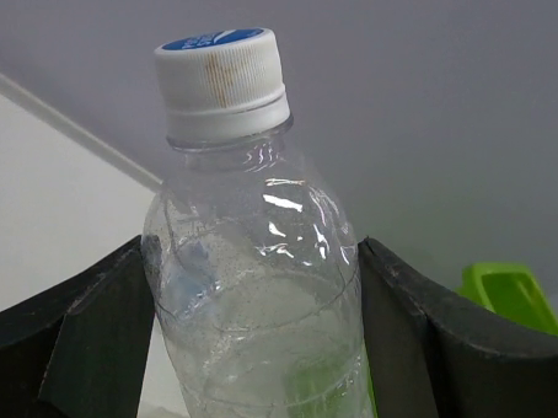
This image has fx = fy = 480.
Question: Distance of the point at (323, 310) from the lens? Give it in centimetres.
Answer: The estimated depth of the point at (323, 310) from the camera is 12.8 centimetres.

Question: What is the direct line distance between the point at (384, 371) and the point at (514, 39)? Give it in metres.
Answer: The point at (514, 39) lies at a distance from the point at (384, 371) of about 0.621 metres.

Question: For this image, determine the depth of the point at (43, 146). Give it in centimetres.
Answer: From where the picture was taken, the point at (43, 146) is about 69.0 centimetres away.

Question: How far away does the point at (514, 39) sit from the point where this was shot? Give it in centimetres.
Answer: The depth of the point at (514, 39) is 60.7 centimetres.

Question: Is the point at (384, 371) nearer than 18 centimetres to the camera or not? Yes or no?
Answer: yes

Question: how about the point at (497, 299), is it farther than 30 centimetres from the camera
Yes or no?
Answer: yes

